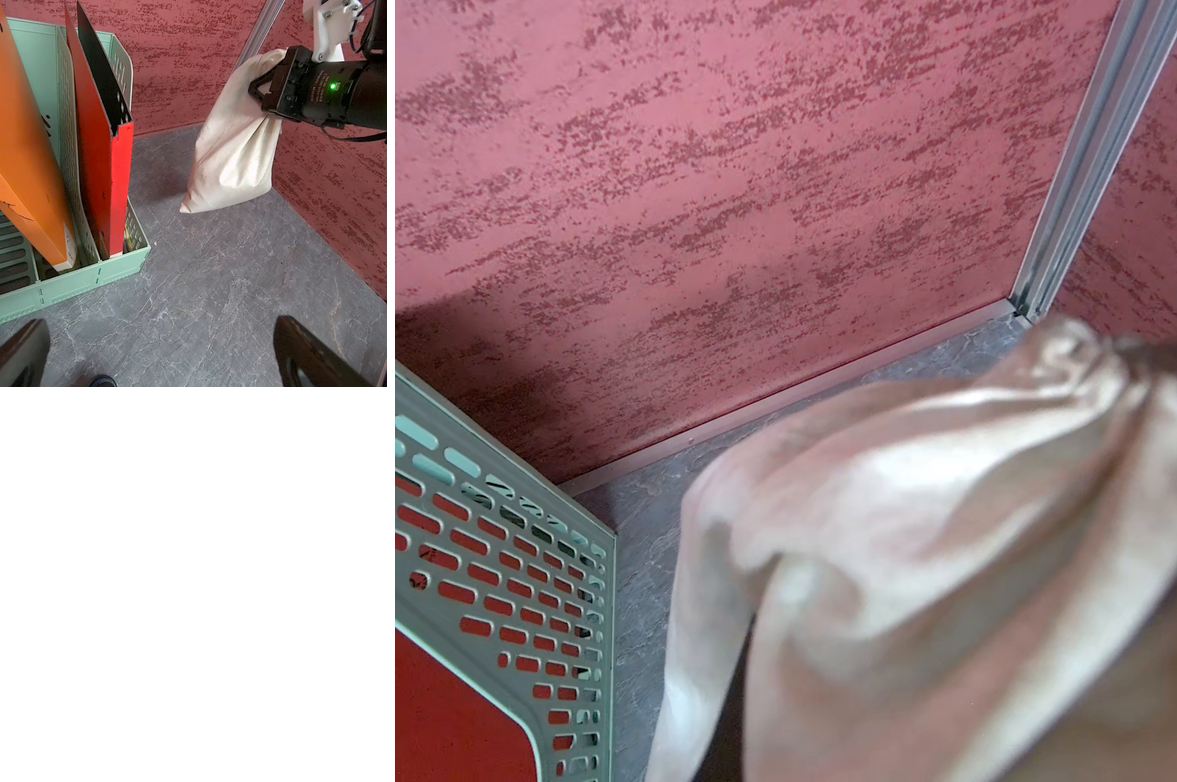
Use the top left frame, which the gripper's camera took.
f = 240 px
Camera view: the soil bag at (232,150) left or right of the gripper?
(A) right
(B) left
A
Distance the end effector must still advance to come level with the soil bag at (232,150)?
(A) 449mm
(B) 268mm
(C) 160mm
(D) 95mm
B
